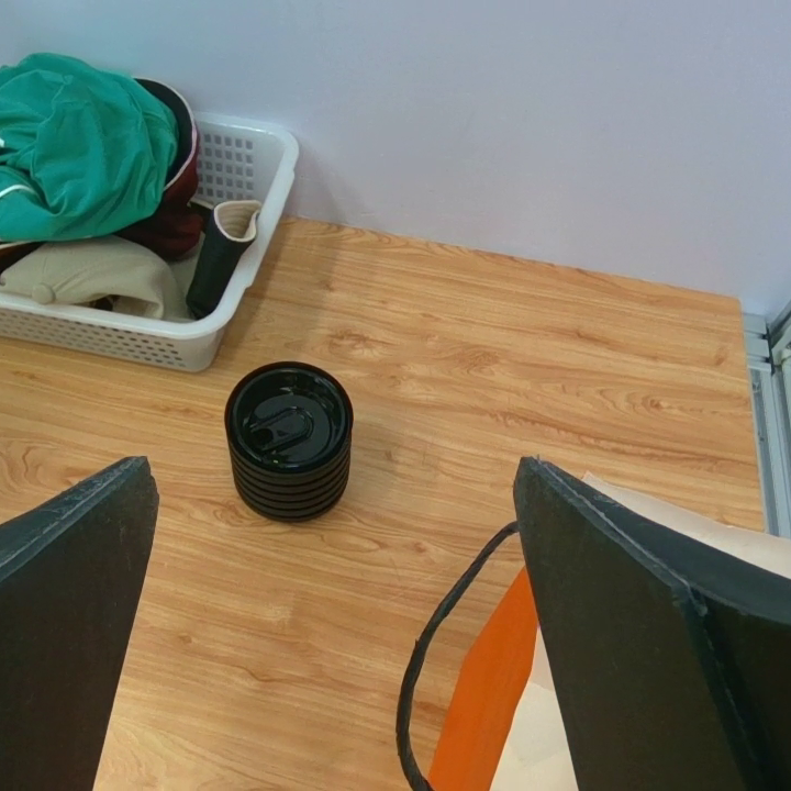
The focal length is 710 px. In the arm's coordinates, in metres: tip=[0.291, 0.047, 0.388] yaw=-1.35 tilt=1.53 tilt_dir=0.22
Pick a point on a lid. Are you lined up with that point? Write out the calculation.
Lid: pixel (287, 404)
Where the gripper would land, going straight down: (323, 778)
Gap right in the picture ≈ -0.030 m
Gap up in the picture ≈ 0.234 m
Picture right, in the arm's axes = (cos(yaw), sin(yaw)) = (cos(-1.35), sin(-1.35)) = (0.219, -0.976)
Picture up, in the arm's axes = (-sin(yaw), cos(yaw)) = (0.976, 0.219)
Move = gap right × picture right + gap up × picture up = -0.030 × (0.219, -0.976) + 0.234 × (0.976, 0.219) = (0.222, 0.081) m
Goal = tip + move = (0.291, 0.047) + (0.222, 0.081) = (0.513, 0.128) m
Distance to move = √(0.222² + 0.081²) = 0.236 m
Lined up (within 0.02 m)? 0.236 ≥ 0.02, so no
